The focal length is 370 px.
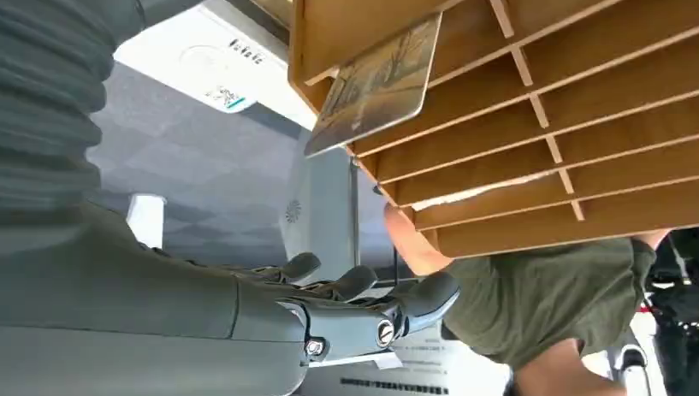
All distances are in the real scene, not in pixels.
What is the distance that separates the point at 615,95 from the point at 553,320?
595 mm

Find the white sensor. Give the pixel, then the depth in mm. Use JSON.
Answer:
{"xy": [210, 63], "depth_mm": 236}

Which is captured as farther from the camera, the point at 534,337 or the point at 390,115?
the point at 534,337

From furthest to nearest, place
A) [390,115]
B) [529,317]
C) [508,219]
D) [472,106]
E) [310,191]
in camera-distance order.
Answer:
[310,191] > [529,317] > [508,219] > [472,106] > [390,115]

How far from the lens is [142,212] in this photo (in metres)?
2.53

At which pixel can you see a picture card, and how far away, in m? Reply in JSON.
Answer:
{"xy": [377, 80], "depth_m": 0.150}

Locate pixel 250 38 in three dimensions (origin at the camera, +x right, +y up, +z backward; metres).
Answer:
(-0.059, 0.094, -0.217)

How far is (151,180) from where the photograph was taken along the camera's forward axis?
7.610 ft

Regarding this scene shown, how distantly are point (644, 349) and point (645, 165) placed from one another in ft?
5.87

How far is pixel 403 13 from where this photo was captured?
0.536 feet

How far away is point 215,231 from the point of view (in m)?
3.52

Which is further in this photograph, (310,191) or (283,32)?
(310,191)

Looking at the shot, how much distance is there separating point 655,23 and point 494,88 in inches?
2.45

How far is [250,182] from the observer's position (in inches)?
94.62

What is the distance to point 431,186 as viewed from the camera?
24.2 centimetres

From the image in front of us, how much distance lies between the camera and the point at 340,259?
1.39 m

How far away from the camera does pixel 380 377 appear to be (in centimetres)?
474.5

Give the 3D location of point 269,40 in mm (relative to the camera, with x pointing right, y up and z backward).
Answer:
(-49, 97, -227)

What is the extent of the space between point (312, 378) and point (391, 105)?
5.76 m
